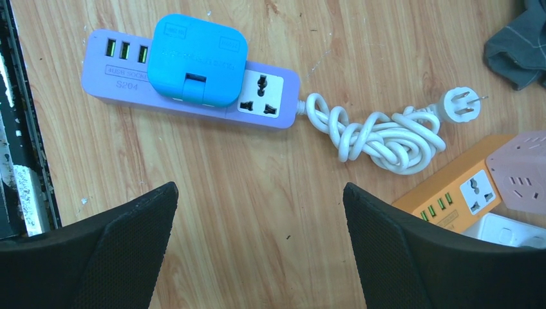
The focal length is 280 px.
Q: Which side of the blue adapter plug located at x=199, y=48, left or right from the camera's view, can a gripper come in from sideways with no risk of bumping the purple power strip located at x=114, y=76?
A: Right.
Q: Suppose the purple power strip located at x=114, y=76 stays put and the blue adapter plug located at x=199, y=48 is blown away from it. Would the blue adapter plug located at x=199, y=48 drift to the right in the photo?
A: Yes.
